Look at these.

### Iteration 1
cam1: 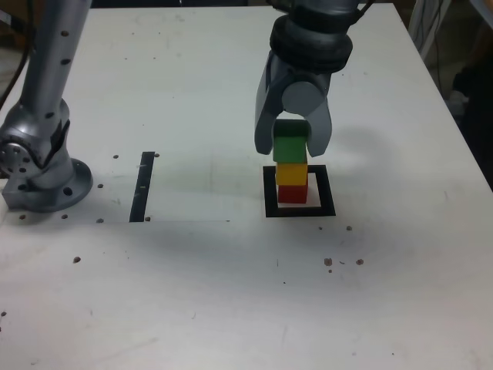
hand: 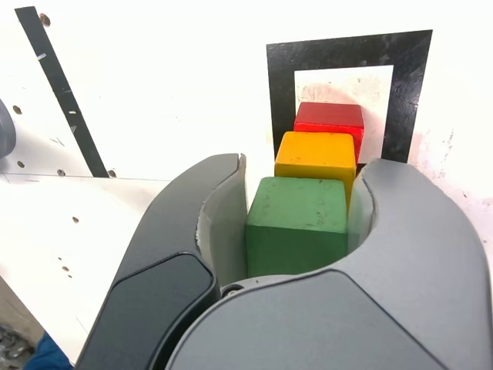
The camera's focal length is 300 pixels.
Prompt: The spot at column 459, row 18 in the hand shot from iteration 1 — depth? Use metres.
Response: 0.165 m

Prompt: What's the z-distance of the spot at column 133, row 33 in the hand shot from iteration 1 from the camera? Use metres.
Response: 0.214 m


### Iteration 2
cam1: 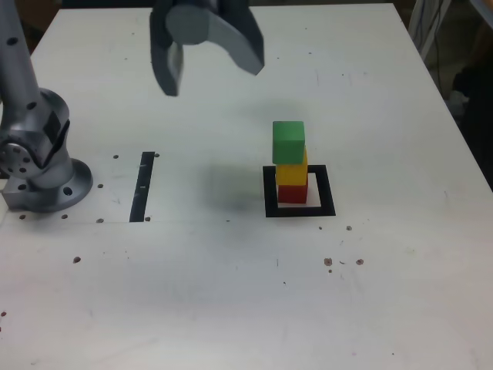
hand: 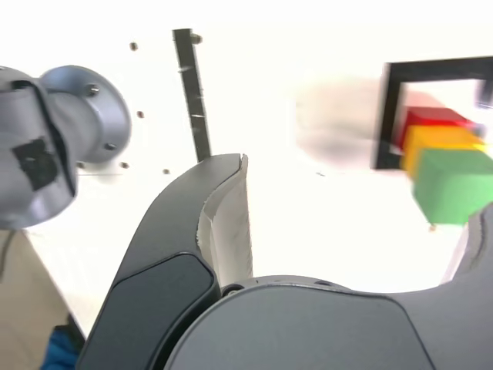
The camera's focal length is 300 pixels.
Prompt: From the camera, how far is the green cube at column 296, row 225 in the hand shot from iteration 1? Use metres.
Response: 0.116 m

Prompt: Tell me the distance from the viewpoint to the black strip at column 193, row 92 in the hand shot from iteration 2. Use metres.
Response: 0.301 m

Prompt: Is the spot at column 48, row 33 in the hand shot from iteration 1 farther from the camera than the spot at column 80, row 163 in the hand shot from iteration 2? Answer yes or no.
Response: no

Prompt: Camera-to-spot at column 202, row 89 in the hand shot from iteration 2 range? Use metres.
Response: 0.298 m

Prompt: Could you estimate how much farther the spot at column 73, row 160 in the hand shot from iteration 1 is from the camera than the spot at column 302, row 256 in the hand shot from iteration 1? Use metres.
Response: 0.182 m

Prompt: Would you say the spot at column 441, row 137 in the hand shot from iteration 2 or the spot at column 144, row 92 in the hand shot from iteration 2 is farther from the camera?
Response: the spot at column 144, row 92 in the hand shot from iteration 2

